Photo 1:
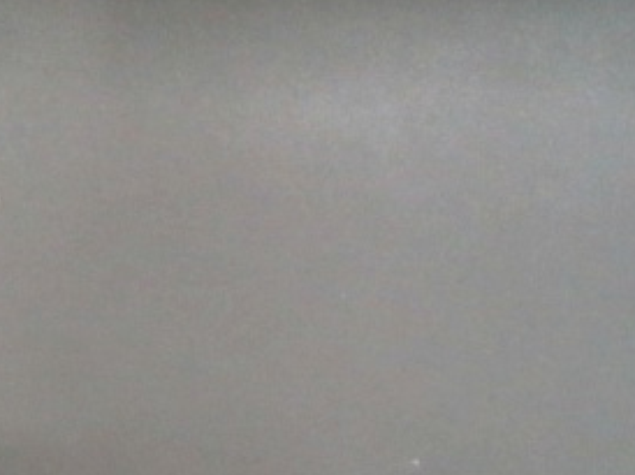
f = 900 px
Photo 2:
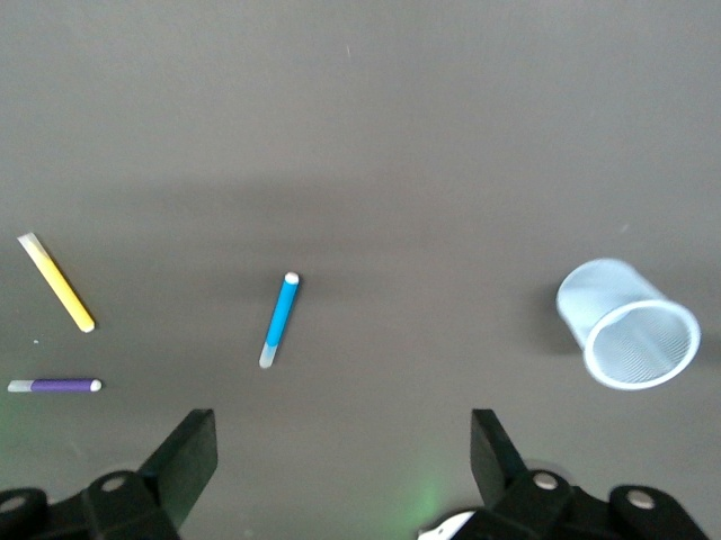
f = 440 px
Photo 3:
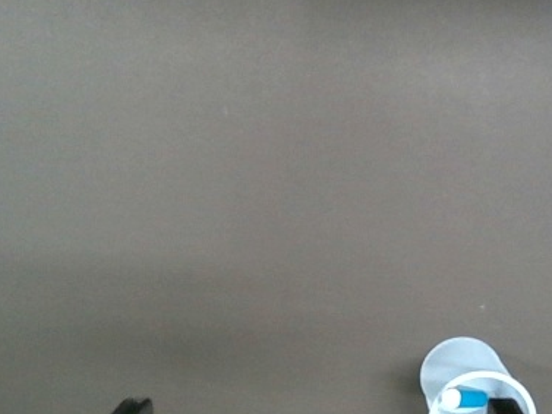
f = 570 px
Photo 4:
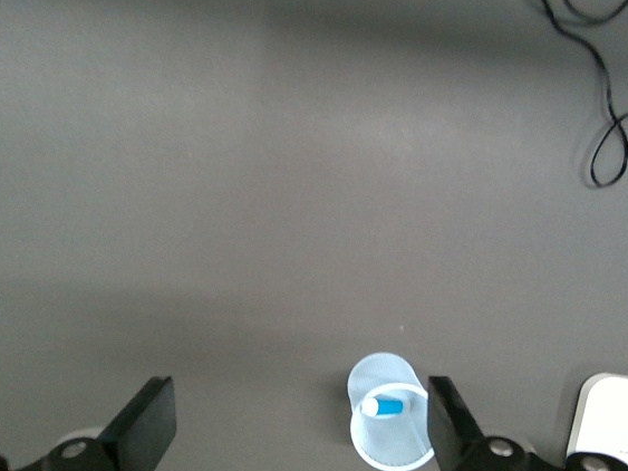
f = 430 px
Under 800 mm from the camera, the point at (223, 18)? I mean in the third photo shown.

yes

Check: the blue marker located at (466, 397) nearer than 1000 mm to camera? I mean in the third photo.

yes

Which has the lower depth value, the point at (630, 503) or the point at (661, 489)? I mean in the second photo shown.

The point at (630, 503), by the look of it.

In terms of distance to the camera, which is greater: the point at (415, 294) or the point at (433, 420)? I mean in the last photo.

The farther one is the point at (415, 294).

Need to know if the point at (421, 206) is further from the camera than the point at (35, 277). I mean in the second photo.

no

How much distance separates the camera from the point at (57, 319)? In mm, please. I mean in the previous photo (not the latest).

Estimated at 592 mm.

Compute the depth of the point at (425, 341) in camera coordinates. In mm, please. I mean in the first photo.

About 568 mm from the camera.

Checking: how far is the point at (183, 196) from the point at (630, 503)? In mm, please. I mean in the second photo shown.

I'd say 450 mm.

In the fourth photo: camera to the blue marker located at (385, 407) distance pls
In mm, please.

Its depth is about 466 mm.

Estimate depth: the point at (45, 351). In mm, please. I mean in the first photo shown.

I'd estimate 537 mm.

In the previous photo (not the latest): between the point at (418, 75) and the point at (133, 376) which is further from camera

The point at (133, 376) lies farther out.

